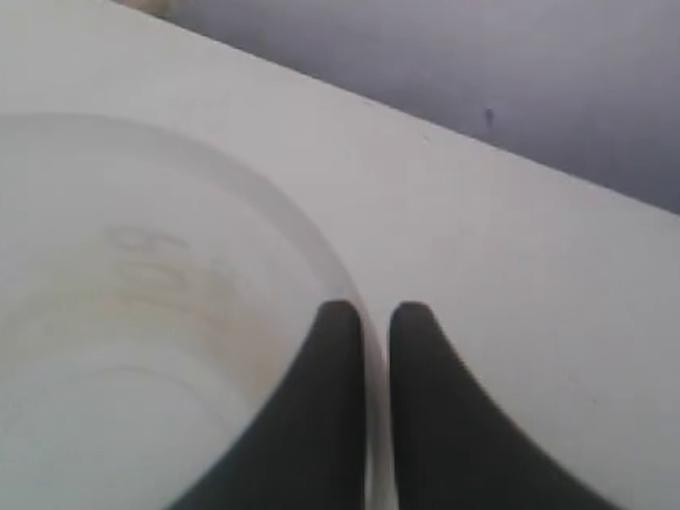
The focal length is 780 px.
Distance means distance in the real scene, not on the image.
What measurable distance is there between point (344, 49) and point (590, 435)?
303 mm

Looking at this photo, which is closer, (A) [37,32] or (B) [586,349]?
(B) [586,349]

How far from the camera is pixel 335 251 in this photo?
423 mm

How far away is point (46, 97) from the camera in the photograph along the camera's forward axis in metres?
0.499

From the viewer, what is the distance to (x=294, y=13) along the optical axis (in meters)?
0.531

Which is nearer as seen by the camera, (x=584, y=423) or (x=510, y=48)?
(x=584, y=423)

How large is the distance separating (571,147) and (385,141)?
0.418ft

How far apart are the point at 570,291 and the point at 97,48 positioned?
13.92 inches

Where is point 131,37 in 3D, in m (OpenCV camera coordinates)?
(-0.147, -0.154, 0.542)

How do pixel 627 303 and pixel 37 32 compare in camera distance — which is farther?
pixel 37 32

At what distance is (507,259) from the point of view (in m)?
0.424

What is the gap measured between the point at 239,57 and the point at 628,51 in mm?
255

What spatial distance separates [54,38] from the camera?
53.9cm

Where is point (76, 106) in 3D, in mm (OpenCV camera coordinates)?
(-168, -94, 493)

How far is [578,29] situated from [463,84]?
0.291 feet

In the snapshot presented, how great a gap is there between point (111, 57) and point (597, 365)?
1.206ft

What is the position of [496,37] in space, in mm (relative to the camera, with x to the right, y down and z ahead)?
(97, -136, 473)

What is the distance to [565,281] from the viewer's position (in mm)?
416

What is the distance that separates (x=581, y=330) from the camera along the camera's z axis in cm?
39.7

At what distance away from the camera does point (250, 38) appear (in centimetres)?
56.6

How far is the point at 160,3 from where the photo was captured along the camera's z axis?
0.582 meters
